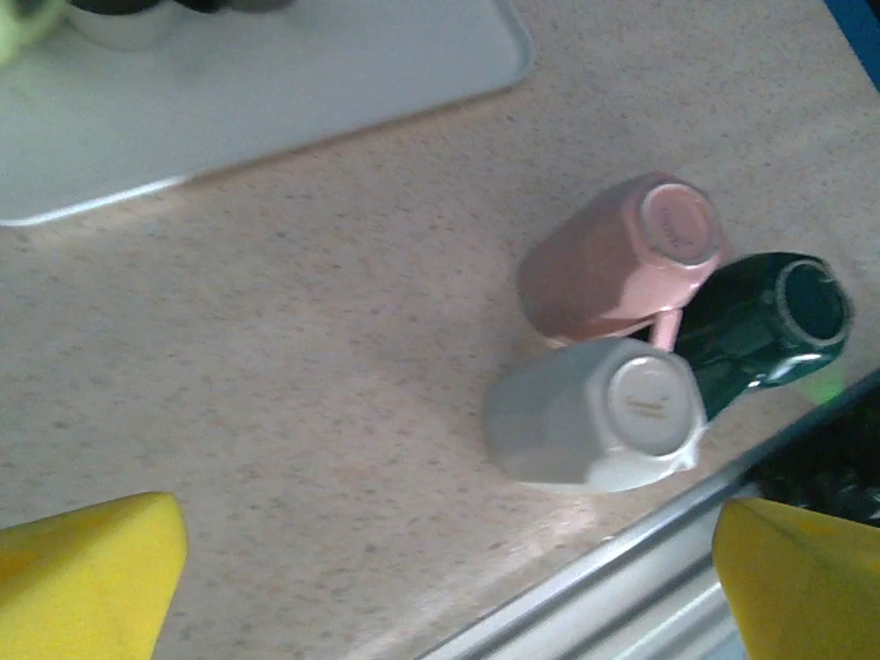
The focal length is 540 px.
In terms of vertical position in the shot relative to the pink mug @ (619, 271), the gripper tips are further down.
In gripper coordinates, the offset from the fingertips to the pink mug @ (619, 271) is 8.6 cm to the right, 2.4 cm down and 18.8 cm forward.
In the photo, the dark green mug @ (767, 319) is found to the right of the gripper.
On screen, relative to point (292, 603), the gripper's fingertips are higher.
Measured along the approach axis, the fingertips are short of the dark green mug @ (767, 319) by 18.0 cm.
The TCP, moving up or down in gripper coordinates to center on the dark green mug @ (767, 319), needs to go 4.6 cm down.
